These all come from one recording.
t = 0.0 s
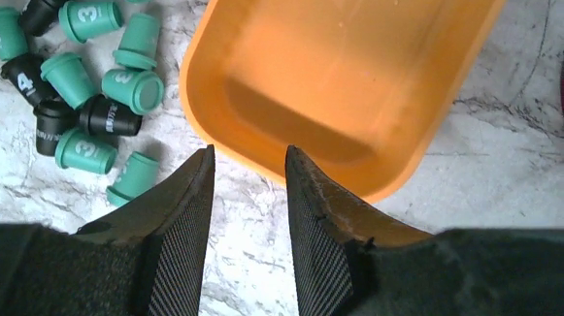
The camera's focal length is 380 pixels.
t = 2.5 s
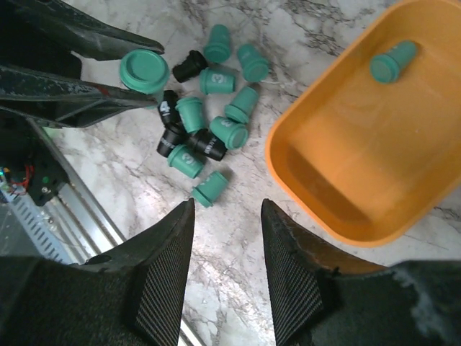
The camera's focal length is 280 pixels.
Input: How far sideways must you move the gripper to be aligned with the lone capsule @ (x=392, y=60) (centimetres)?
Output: 17.9 cm right
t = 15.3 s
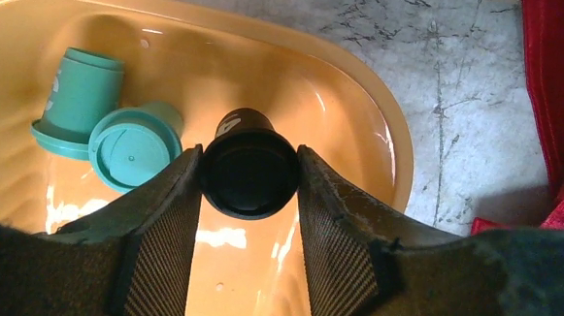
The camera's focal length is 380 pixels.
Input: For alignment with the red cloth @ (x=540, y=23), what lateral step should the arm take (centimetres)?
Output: 13.2 cm right
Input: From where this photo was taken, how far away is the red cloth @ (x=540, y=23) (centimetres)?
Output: about 16.7 cm
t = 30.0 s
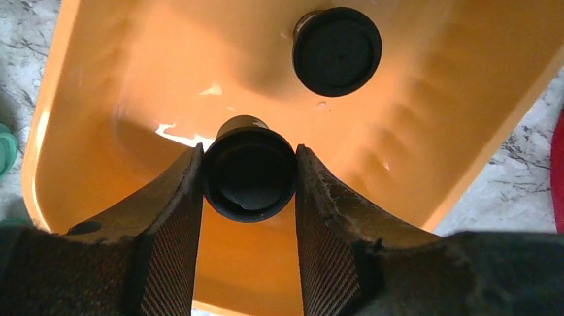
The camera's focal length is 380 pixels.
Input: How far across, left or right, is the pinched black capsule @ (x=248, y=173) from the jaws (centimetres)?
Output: 0.3 cm right
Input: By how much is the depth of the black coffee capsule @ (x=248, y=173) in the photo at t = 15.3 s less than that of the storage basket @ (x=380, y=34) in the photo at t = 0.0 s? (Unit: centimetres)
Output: 16.1 cm
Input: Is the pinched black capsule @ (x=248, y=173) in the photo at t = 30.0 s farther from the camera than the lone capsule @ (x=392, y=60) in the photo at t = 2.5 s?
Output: no
